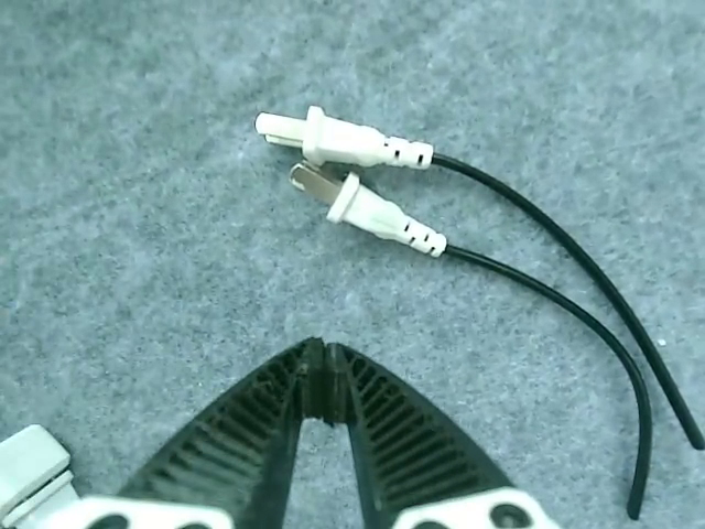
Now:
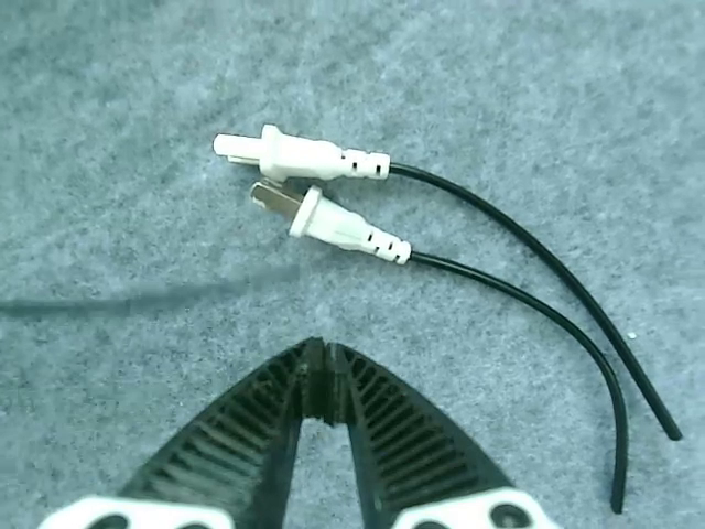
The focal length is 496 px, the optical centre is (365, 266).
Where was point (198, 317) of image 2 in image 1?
[224, 298]
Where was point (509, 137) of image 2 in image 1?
[553, 135]
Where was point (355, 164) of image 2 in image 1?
[397, 152]
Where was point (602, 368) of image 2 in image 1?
[630, 373]
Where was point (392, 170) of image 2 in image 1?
[434, 160]
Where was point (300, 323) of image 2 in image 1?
[327, 310]
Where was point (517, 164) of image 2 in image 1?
[559, 163]
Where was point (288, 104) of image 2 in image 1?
[330, 87]
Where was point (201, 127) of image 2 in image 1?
[239, 105]
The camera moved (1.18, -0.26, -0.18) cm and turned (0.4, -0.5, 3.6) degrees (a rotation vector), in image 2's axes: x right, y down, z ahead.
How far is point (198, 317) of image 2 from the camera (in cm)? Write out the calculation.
In image 1: (224, 298)
Lens distortion: small
Without the rotation = (224, 298) rotated by (-0.4, 0.5, -3.6) degrees = (231, 310)
Disparity in x = 231 - 198 = 33 px
Pixels from centre = 231 - 365 = -134 px
Depth = (focal length × move right - pixels from centre × move ahead) / disparity = (496 × 1.18 - (-134) × (-0.18)) / 33 = (585.28 - 24.12) / 33 = 561.16 / 33 = 17.0 cm
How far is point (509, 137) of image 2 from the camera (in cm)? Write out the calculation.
In image 1: (553, 135)
Lens distortion: small
Without the rotation = (553, 135) rotated by (-0.4, 0.5, -3.6) degrees = (549, 127)
Disparity in x = 549 - 509 = 40 px
Pixels from centre = 549 - 365 = 184 px
Depth = (focal length × move right - pixels from centre × move ahead) / disparity = (496 × 1.18 - 184 × (-0.18)) / 40 = (585.28 - (-33.12)) / 40 = 618.4 / 40 = 15.5 cm
